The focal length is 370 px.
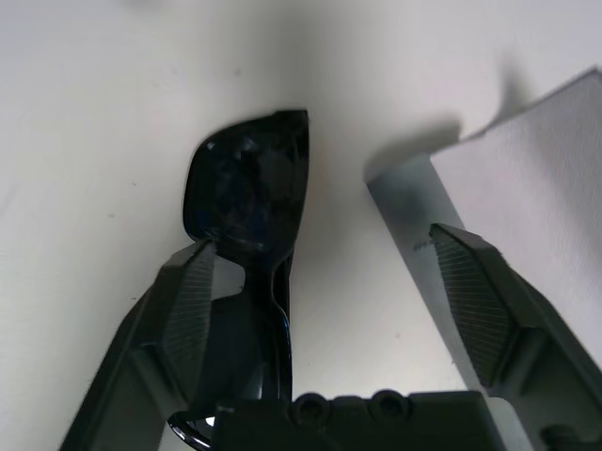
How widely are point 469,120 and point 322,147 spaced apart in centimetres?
8.2

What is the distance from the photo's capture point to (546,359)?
7.4cm

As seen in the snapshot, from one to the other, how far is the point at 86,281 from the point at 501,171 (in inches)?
8.18

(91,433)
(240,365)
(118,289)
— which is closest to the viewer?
(91,433)

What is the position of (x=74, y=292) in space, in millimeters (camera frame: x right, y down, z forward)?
(-97, 29, 160)

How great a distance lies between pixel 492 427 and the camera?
0.059 metres

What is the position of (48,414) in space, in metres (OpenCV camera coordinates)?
(-0.103, 0.079, 0.152)

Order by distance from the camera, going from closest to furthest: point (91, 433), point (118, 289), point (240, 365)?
1. point (91, 433)
2. point (240, 365)
3. point (118, 289)

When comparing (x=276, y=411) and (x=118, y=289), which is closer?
(x=276, y=411)

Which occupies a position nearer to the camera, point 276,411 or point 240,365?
point 276,411

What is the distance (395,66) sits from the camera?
19.3 cm

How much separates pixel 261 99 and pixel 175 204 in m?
0.066

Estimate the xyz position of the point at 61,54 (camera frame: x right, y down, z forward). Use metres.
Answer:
(-0.111, -0.081, 0.172)

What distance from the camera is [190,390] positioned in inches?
3.68

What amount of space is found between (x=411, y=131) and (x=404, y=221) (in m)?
0.051

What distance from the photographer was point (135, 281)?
0.163m

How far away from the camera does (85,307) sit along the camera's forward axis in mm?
159

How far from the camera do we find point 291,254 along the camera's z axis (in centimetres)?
17.1

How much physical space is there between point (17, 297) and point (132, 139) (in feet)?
0.276

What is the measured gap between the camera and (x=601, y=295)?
7.26 inches

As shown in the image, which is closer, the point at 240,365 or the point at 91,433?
the point at 91,433

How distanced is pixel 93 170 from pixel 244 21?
0.104 m

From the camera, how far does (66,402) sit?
6.04 inches
